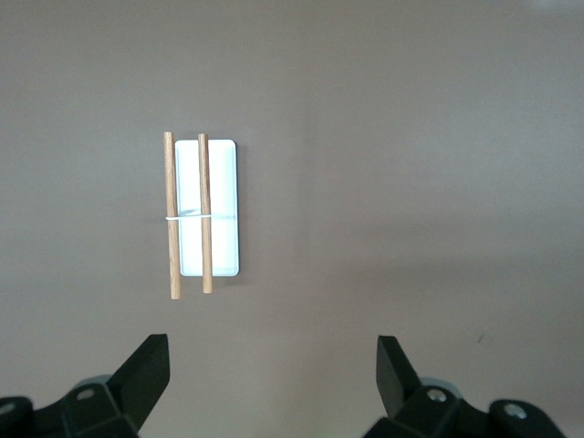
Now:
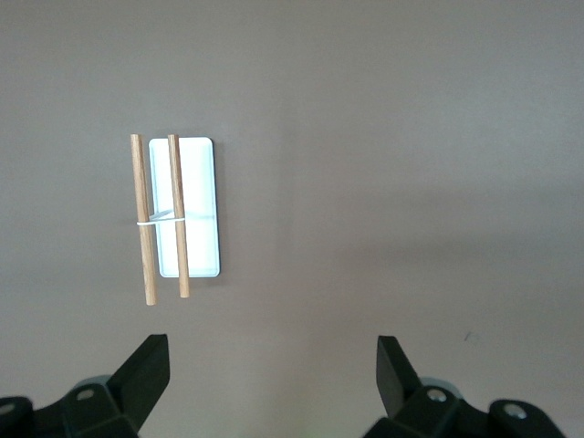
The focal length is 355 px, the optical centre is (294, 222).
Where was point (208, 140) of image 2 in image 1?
[232, 142]
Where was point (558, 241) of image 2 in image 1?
[568, 245]
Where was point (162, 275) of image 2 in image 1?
[182, 273]
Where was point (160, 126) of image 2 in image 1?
[186, 128]
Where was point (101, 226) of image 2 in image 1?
[124, 224]
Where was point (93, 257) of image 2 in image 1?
[115, 255]
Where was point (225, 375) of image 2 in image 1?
[241, 375]
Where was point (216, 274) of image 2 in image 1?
[235, 273]
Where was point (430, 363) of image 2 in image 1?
[443, 365]
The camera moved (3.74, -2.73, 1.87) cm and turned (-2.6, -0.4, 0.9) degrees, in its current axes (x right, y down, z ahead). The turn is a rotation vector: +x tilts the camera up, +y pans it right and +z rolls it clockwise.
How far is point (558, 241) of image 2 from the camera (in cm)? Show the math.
In image 1: (568, 245)
Lens distortion: small
Corrected for the turn = (568, 245) rotated by (2.6, 0.4, -0.9) degrees = (572, 225)
Shift in y = 225 − 241 = -16 px
Pixels from centre = 225 − 222 = 3 px
Depth = (focal length × move down − pixels from centre × move ahead) ÷ shift = (355 × (-2.73) − 3 × 1.87) ÷ (-16) = (-969.15 − 5.61) ÷ (-16) = -974.76 ÷ (-16) = 60.9 cm
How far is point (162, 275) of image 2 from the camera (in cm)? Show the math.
In image 1: (182, 273)
Lens distortion: small
Corrected for the turn = (182, 273) rotated by (2.6, 0.4, -0.9) degrees = (186, 258)
Shift in x = 186 − 162 = 24 px
Pixels from centre = 186 − 294 = -108 px
Depth = (focal length × move right − pixels from centre × move ahead) ÷ shift = (355 × 3.74 − (-108) × 1.87) ÷ 24 = (1327.7 − (-201.96)) ÷ 24 = 1529.66 ÷ 24 = 63.7 cm
